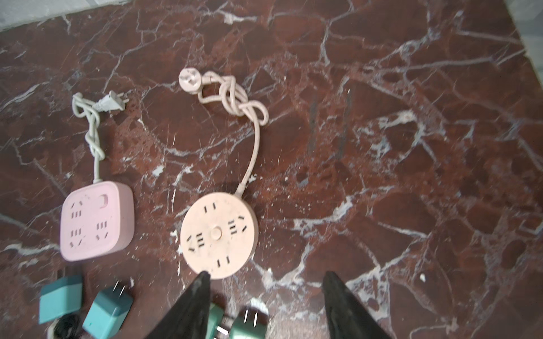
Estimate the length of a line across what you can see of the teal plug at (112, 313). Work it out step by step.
Physical size ≈ 4.6 cm
Edge pixels: (92, 303), (124, 319)
Size in pixels = √((124 − 92)² + (319 − 303)²) = 36 px
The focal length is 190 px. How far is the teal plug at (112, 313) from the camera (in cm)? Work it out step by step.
Depth = focal length × physical size / size in pixels = 190 × 4.6 / 36 = 24.3 cm
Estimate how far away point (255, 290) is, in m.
0.254
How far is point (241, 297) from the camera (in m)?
0.255
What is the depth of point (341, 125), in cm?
28.5
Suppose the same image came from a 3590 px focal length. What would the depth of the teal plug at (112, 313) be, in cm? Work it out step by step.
Depth = focal length × physical size / size in pixels = 3590 × 4.6 / 36 = 458.7 cm
